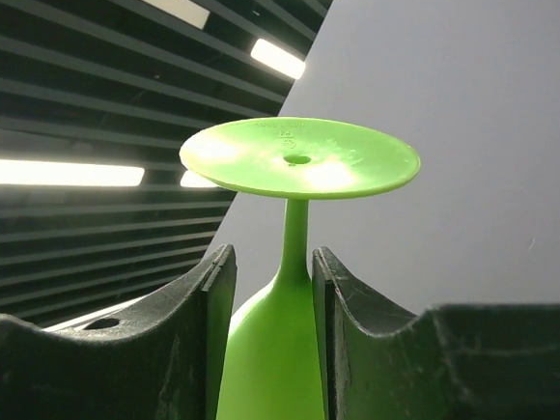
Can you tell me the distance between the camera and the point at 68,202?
2051mm

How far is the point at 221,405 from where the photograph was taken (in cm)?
13.5

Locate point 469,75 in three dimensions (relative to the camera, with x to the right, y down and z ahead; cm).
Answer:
(23.4, -16.5, 45.8)

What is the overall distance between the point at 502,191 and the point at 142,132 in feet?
6.450

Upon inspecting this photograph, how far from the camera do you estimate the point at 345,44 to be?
0.560 metres

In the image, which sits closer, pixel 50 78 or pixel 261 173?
pixel 261 173

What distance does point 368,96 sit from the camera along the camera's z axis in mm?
542

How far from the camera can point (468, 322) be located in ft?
0.108

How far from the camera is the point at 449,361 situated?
0.032 meters

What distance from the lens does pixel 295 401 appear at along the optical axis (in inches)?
4.86

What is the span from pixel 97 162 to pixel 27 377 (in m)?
2.144

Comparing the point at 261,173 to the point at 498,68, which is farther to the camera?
the point at 498,68

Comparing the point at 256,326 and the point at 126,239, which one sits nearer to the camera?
the point at 256,326

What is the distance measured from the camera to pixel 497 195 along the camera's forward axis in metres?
0.450

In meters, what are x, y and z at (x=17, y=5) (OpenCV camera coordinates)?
(-0.930, -0.726, 1.350)

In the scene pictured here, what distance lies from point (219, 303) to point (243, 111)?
249.7 centimetres

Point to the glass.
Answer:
(295, 157)

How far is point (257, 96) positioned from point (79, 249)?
1.463 meters
